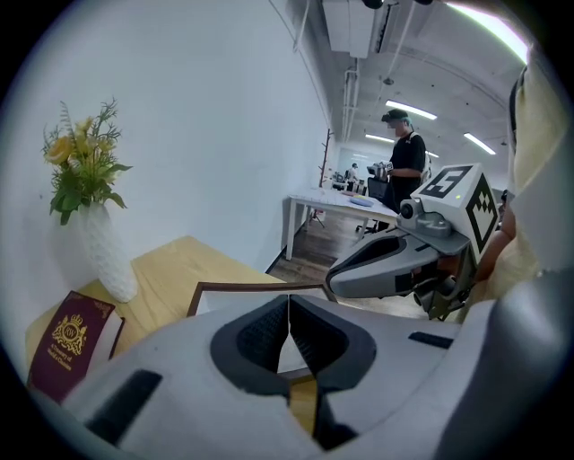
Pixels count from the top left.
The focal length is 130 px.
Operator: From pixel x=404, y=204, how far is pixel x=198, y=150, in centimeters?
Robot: ~55 centimeters
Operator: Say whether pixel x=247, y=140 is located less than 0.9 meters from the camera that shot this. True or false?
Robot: true
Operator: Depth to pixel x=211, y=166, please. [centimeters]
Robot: ~44 centimeters
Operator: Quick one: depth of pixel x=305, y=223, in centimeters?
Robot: ~215 centimeters
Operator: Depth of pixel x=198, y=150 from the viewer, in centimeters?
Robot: ~37 centimeters
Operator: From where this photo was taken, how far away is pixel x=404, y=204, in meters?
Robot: ~0.12 meters
